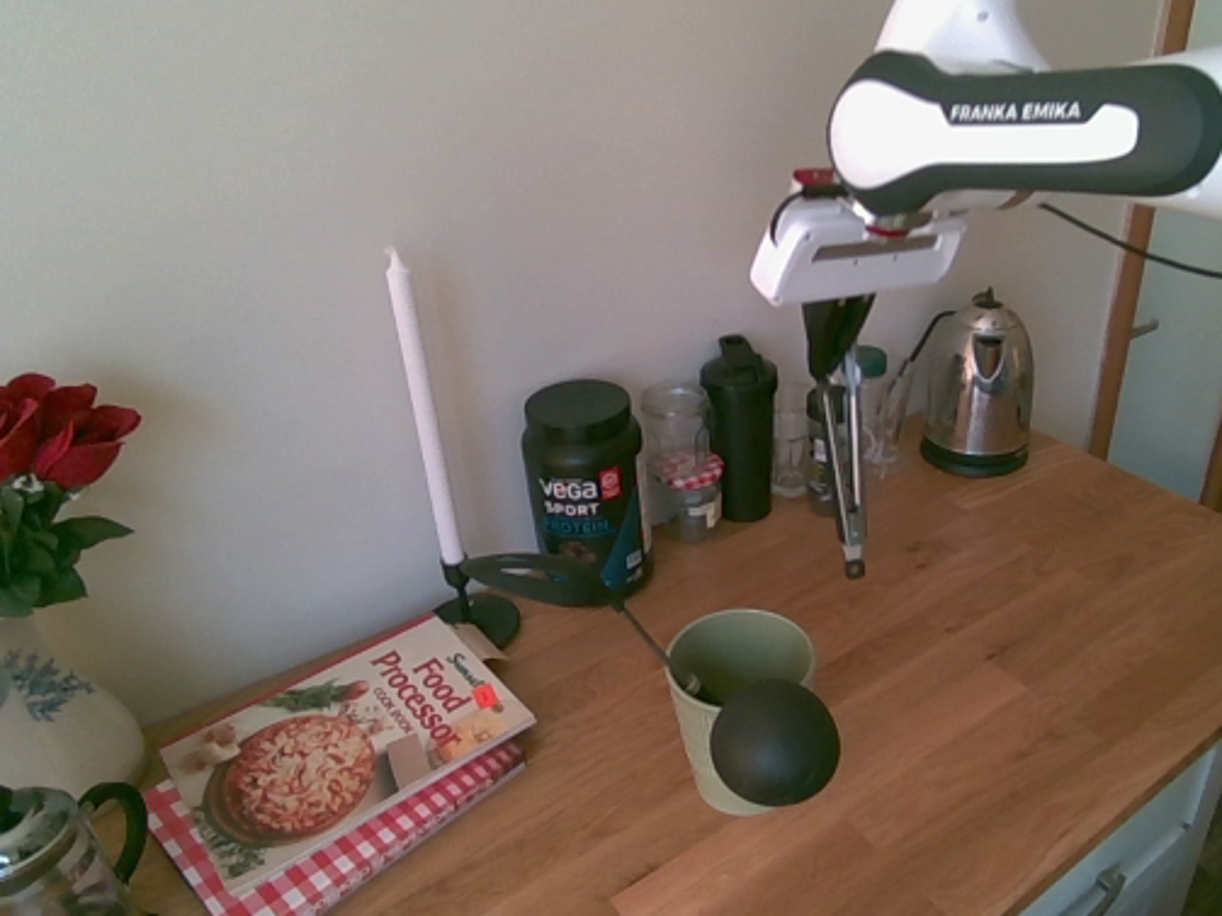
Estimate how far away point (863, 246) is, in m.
0.783
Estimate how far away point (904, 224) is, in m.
0.750
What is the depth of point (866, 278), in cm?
80.8
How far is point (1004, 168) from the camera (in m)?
0.535
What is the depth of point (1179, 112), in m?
0.463
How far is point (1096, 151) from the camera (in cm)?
49.5
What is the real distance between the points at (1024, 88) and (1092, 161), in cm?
5.9
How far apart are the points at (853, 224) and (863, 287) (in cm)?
7.2
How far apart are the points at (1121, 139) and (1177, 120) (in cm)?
2.8
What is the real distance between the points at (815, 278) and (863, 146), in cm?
18.4
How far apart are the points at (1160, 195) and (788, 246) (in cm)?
30.9
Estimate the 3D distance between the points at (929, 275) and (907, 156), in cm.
28.0
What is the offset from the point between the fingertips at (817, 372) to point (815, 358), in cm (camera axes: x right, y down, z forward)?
-0.4, -1.1, -1.9
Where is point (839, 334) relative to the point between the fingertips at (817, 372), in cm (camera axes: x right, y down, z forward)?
1.6, -3.0, -4.2
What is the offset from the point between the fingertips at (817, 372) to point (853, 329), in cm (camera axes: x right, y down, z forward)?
3.0, -3.5, -3.6
